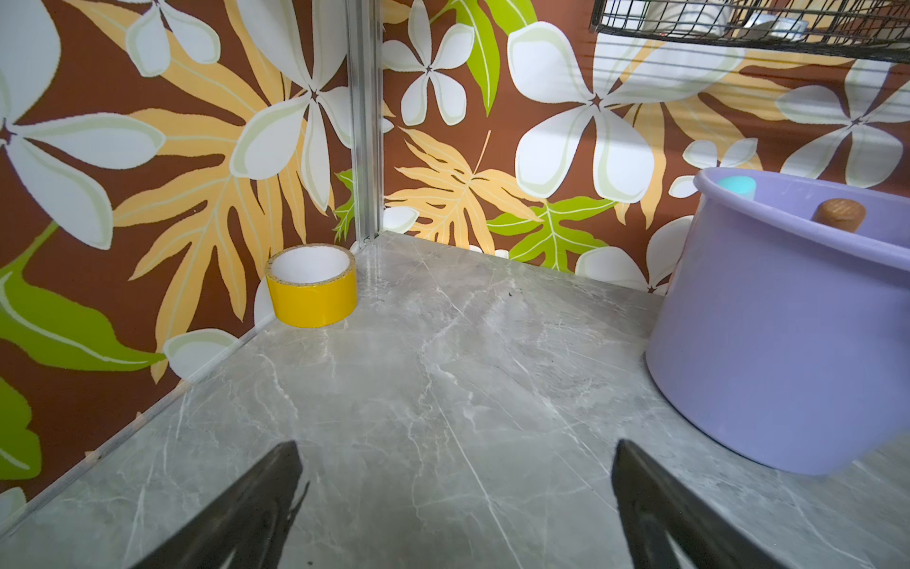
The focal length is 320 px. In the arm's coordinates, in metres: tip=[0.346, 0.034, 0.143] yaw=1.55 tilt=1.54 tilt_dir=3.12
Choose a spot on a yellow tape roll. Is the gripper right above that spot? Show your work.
Yellow tape roll: pixel (310, 286)
Where the gripper would land: below the picture
Offset right in the picture: about -0.130 m
Offset up in the picture: about 0.210 m
Picture right, in the arm's axes = (cos(yaw), sin(yaw)) = (cos(1.55), sin(1.55)) = (0.021, 1.000)
Picture up, in the arm's axes = (-sin(yaw), cos(yaw)) = (-1.000, 0.021)
Move = offset right * picture right + offset up * picture up = -0.130 * (0.021, 1.000) + 0.210 * (-1.000, 0.021) = (-0.213, -0.126) m
New position = tip + move = (0.346, 0.034) + (-0.213, -0.126) = (0.133, -0.092) m
Length of the move = sqrt((-0.213)^2 + (-0.126)^2) = 0.247 m
Lined up (within 0.02 m)? 0.247 >= 0.02, so no
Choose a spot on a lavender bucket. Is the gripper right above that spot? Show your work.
Lavender bucket: pixel (787, 344)
Where the gripper would land: below the picture
Offset right in the picture: about 0.219 m
Offset up in the picture: about 0.102 m
Picture right, in the arm's axes = (cos(yaw), sin(yaw)) = (cos(1.55), sin(1.55)) = (0.021, 1.000)
Picture up, in the arm's axes = (-sin(yaw), cos(yaw)) = (-1.000, 0.021)
Move = offset right * picture right + offset up * picture up = 0.219 * (0.021, 1.000) + 0.102 * (-1.000, 0.021) = (-0.097, 0.221) m
New position = tip + move = (0.346, 0.034) + (-0.097, 0.221) = (0.249, 0.255) m
Length of the move = sqrt((-0.097)^2 + 0.221^2) = 0.241 m
Lined up (within 0.02 m)? 0.241 >= 0.02, so no
